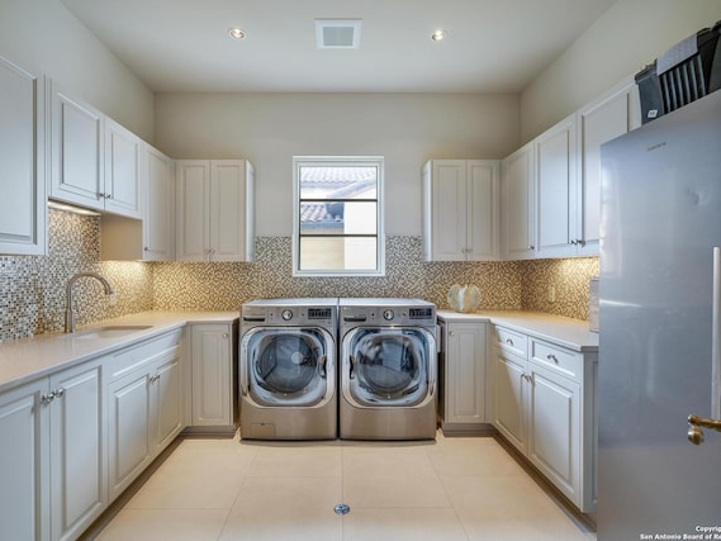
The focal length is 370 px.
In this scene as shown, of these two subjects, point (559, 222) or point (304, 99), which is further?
point (304, 99)

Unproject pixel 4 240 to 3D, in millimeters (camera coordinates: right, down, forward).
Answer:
(-1449, -124, 1444)

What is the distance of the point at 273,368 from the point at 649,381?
2176mm

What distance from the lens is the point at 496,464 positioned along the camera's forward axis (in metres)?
2.46

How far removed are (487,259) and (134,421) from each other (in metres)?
2.74

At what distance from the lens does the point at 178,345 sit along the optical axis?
8.37ft

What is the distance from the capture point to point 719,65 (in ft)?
4.13

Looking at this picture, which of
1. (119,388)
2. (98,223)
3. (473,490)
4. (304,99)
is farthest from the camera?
(304,99)

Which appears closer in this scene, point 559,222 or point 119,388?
point 119,388

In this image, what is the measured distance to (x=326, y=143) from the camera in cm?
336

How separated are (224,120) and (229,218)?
97cm

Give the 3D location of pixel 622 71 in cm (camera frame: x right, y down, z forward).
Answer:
(154, -117, 227)

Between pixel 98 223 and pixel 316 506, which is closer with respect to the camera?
pixel 316 506

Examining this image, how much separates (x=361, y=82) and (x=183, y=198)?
5.84 ft

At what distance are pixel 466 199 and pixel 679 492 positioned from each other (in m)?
2.38

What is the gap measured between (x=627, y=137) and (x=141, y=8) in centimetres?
266

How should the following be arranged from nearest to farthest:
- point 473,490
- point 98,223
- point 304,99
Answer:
point 473,490
point 98,223
point 304,99

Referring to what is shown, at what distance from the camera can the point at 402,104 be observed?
338 cm

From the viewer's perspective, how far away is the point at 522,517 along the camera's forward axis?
1.95 m

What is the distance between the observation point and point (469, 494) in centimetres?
213

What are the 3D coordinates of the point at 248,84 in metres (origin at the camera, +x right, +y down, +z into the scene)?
(-0.96, -1.59, 3.12)

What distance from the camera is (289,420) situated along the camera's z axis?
268cm

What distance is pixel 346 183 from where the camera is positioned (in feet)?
11.5
